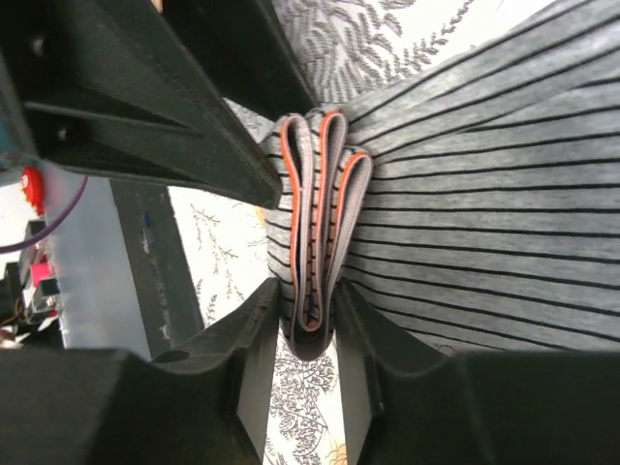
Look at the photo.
Question: distance camera the point at [407, 357]
[cm] A rough figure will do. Use a full sentence.
Answer: The point at [407, 357] sits 7 centimeters from the camera.

Question: What depth would a depth sensor at the camera report for the point at [247, 40]? [cm] A rough figure will do. Use a full sentence.
Answer: The distance between the camera and the point at [247, 40] comes out to 15 centimeters.

Question: How distant is the point at [349, 392] from the point at [260, 382]? [cm] A rough figure will do. Use a full sentence.
Answer: As the crow flies, the point at [260, 382] to the point at [349, 392] is 2 centimeters.

Question: Guess how far the point at [260, 382] is from the lens. [cm] A rough figure will do. Use a full sentence.
Answer: The point at [260, 382] has a depth from the camera of 9 centimeters.

Question: camera to the point at [349, 392] distance pls
[cm] A rough figure will do. Use a full sentence.
Answer: The point at [349, 392] has a depth from the camera of 9 centimeters.

Question: What's the as-the-crow-flies distance from the point at [440, 310] to the point at [113, 280]? [cm] A rough figure will do. Use a full sentence.
Answer: The point at [113, 280] lies at a distance from the point at [440, 310] of about 38 centimeters.

